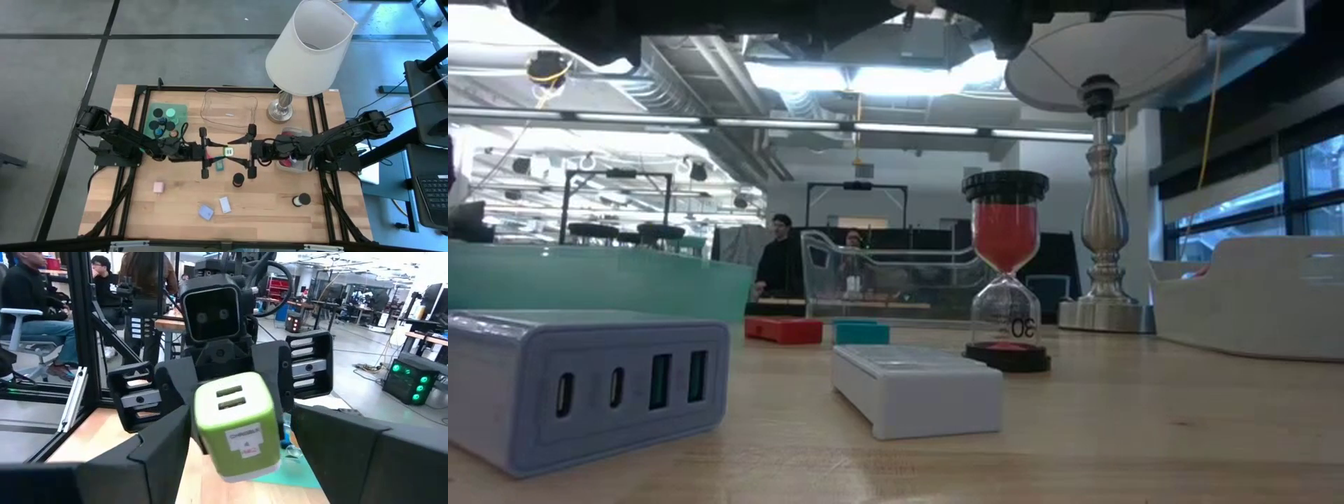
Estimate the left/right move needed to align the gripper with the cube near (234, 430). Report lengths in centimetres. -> 0.6 centimeters to the left
